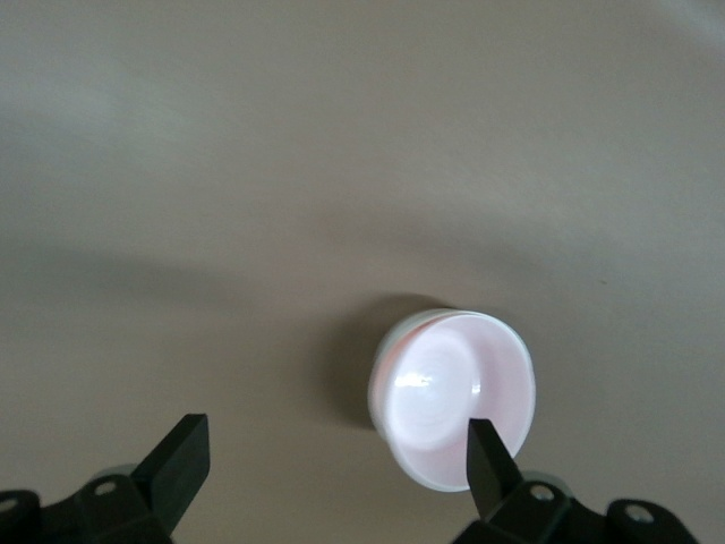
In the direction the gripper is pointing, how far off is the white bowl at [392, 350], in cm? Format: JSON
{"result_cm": 15.5}
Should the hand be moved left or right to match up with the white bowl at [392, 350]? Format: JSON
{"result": "right"}
